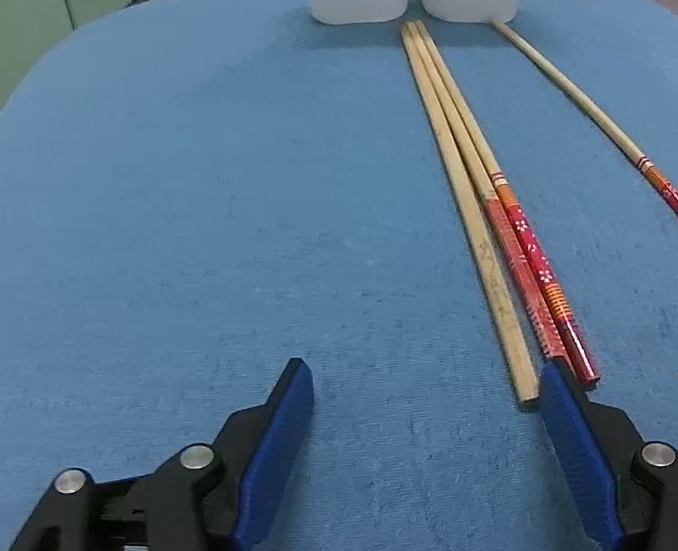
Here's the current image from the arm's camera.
(1) How far into the scene is pixel 305,58, counting from the camera?
[A] 682mm
[B] 337mm
[C] 237mm
[D] 479mm
Solution: [C] 237mm
(2) Need the farther of pixel 584,455 and pixel 461,242 from the camera.
[A] pixel 584,455
[B] pixel 461,242
Solution: [B] pixel 461,242
(3) depth of pixel 64,10
[A] 2368mm
[B] 1672mm
[C] 1181mm
[D] 834mm
Solution: [C] 1181mm
(4) I'd like to know which is nearer the camera: pixel 671,88 or pixel 119,239.
[A] pixel 671,88
[B] pixel 119,239
Solution: [B] pixel 119,239
(5) camera to pixel 489,223 distance pls
[A] 239mm
[B] 158mm
[C] 105mm
[D] 359mm
Solution: [B] 158mm
